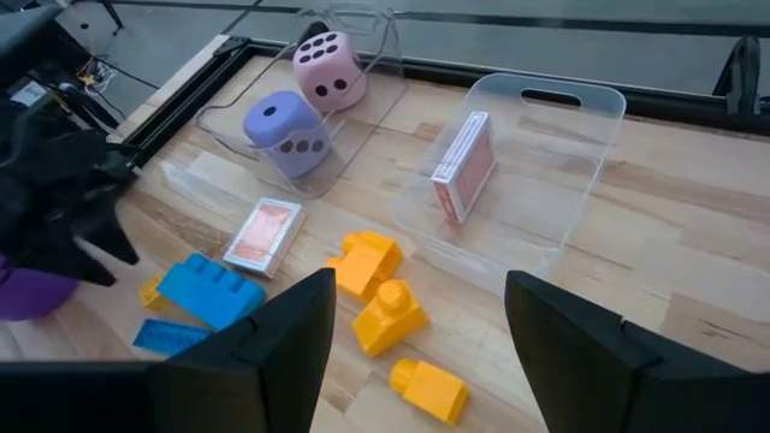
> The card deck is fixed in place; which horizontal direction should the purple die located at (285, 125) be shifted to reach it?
Right
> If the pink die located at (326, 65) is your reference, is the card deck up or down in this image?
Down
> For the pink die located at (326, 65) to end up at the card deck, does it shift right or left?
Right
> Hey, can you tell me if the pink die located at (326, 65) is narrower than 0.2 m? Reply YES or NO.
YES
